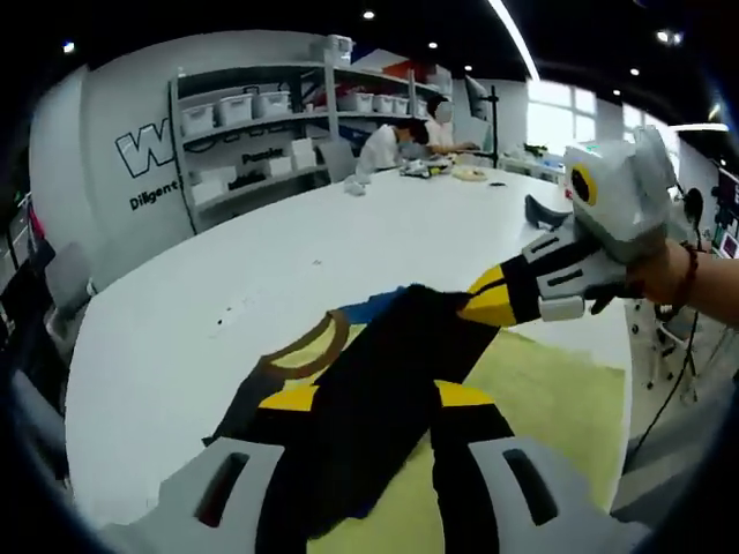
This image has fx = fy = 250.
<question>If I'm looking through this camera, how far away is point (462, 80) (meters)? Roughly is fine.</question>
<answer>3.97</answer>
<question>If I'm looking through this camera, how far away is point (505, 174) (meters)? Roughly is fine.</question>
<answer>1.38</answer>
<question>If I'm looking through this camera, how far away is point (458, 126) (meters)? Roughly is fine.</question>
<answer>4.50</answer>
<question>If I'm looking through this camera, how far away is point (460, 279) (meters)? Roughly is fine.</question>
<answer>0.41</answer>
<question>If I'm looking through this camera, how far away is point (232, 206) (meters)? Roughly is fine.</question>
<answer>2.01</answer>
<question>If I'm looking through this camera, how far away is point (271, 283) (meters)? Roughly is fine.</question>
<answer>0.43</answer>
